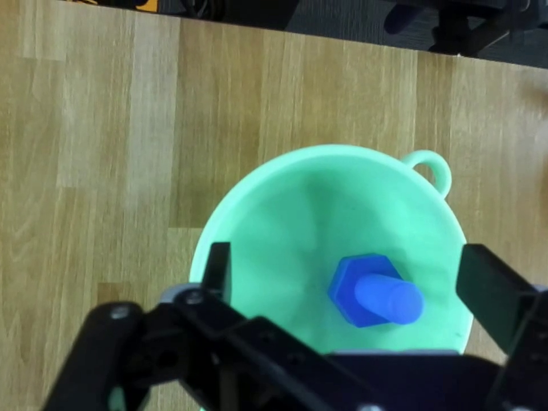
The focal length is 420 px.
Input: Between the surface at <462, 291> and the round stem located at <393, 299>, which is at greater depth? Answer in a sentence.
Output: That would be the round stem located at <393, 299>.
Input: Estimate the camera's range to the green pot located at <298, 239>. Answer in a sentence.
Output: That's 27.4 cm.
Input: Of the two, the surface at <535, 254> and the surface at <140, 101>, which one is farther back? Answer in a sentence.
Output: The farther one is the surface at <535, 254>.
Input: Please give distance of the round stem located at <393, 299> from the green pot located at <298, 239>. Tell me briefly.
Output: Just about 7.4 cm.
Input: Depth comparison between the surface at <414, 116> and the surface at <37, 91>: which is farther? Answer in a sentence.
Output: It's the surface at <414, 116>.
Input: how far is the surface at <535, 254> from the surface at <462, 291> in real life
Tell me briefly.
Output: Approximately 18.4 cm.
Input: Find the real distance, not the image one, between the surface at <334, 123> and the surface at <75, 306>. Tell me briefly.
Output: roughly 19.7 cm
